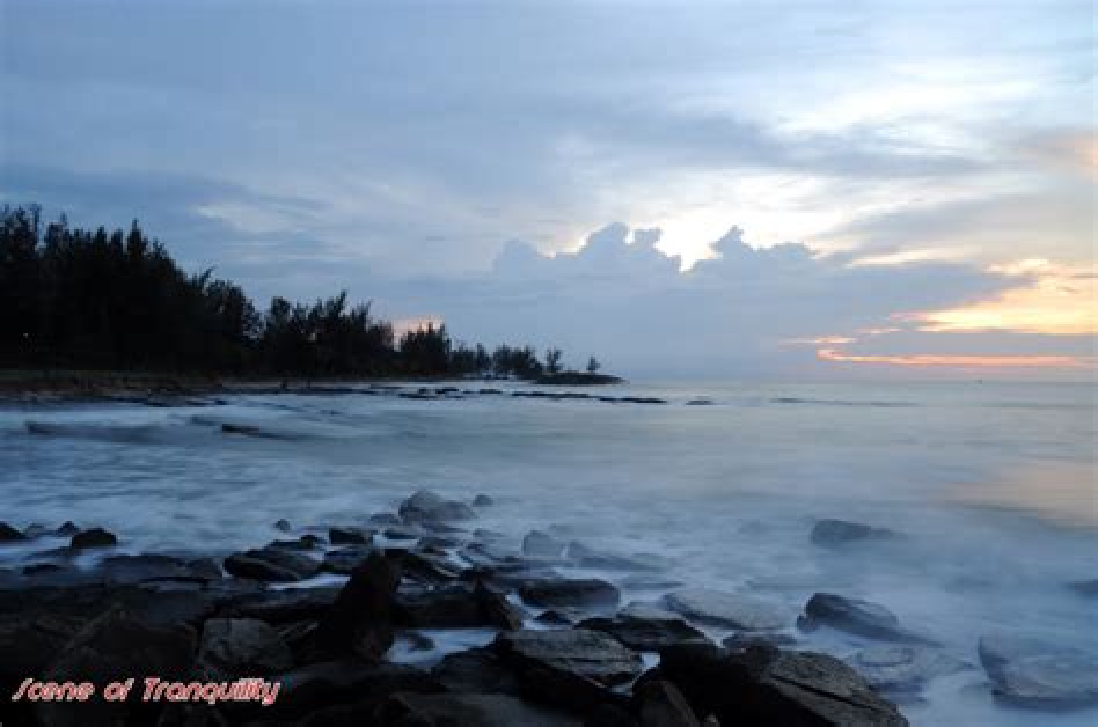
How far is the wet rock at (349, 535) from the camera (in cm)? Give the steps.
Edges: (327, 535), (371, 535)
Physical span ≈ 37.5 cm
Apparent span = 371 - 327 = 44 px
Focal length ≈ 770 px
Distance = focal length * physical span / apparent span = 770 * 37.5 / 44 = 656.2 cm
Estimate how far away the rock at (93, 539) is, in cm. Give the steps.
Edges: (69, 542), (117, 537)
Physical span ≈ 37.8 cm
Apparent span = sqrt((117 - 69)^2 + (542 - 537)^2) = 48 px
Distance = focal length * physical span / apparent span = 770 * 37.8 / 48 = 606.4 cm
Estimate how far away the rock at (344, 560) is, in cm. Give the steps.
Edges: (321, 566), (373, 549)
Physical span ≈ 40.6 cm
Apparent span = sqrt((373 - 321)^2 + (566 - 549)^2) = 55 px
Distance = focal length * physical span / apparent span = 770 * 40.6 / 55 = 568.4 cm
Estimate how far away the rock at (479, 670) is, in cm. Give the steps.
Edges: (430, 674), (515, 679)
Physical span ≈ 37.0 cm
Apparent span = sqrt((515 - 430)^2 + (679 - 674)^2) = 85 px
Distance = focal length * physical span / apparent span = 770 * 37.0 / 85 = 335.2 cm
